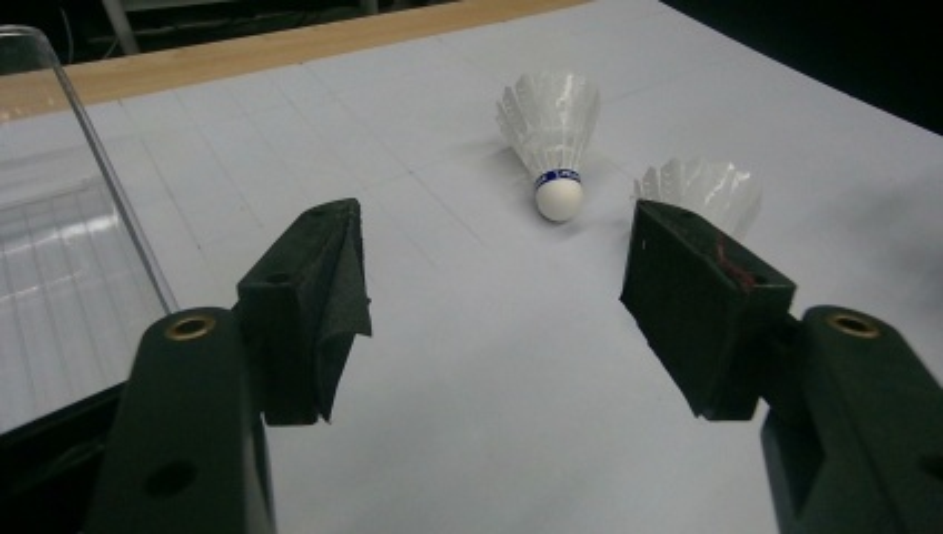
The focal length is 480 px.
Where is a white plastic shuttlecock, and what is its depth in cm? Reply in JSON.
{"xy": [548, 107], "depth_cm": 26.7}
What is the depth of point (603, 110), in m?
0.365
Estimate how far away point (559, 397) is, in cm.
19.9
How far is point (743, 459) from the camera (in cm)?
18.9
